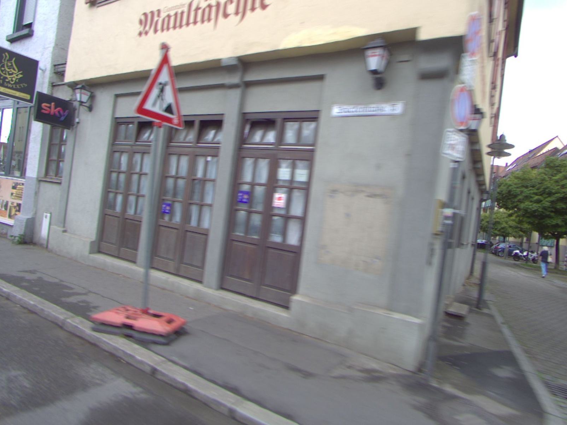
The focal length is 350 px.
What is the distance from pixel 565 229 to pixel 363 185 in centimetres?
2397

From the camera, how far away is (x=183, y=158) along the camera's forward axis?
605 cm

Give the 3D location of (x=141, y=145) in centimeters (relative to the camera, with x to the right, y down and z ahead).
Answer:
(-262, -119, 669)

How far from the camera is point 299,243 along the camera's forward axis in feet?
15.3

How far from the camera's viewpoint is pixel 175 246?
19.4 ft

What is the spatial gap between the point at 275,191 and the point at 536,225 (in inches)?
1019

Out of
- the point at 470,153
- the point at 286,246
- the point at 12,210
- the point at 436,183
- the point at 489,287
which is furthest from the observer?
the point at 489,287

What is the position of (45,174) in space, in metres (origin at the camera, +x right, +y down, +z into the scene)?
(-5.56, -0.86, 8.61)

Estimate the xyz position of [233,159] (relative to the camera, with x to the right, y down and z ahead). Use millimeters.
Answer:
(-751, -760, 5331)

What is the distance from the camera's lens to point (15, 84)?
8231mm

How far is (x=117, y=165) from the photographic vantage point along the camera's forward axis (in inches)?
287

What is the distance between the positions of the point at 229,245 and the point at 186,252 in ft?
2.97

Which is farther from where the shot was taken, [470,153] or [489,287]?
[489,287]

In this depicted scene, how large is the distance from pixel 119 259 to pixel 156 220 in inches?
49.8

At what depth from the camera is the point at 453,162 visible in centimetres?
338

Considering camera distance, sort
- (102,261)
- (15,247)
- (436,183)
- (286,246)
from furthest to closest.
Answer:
(15,247)
(102,261)
(286,246)
(436,183)

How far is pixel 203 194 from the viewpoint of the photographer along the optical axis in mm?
5701

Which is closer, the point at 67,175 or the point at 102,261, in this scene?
the point at 102,261

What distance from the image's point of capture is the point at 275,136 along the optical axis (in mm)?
5011

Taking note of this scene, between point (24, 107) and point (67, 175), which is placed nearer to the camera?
point (67, 175)

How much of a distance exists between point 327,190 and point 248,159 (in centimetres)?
149

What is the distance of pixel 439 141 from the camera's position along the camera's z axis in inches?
147

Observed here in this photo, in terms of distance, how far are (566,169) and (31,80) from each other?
84.4 feet
